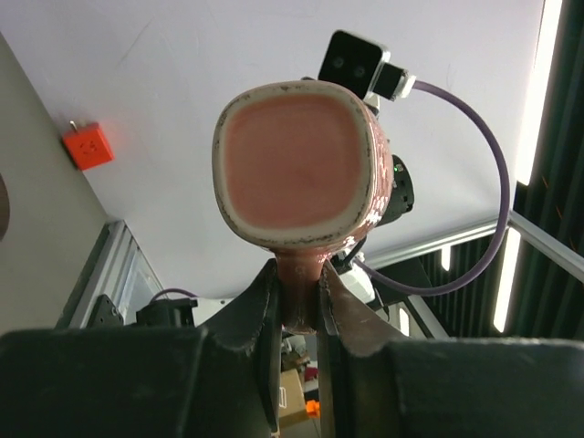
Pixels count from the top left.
Input: Along the viewing direction, how far away is pixel [233, 120]?
Output: 9.1 centimeters
Input: Report the depth value at pixel [295, 51].
Output: 63.4 centimeters
Input: Compute the depth of pixel [19, 216] in camera coordinates.
Output: 44.2 centimeters
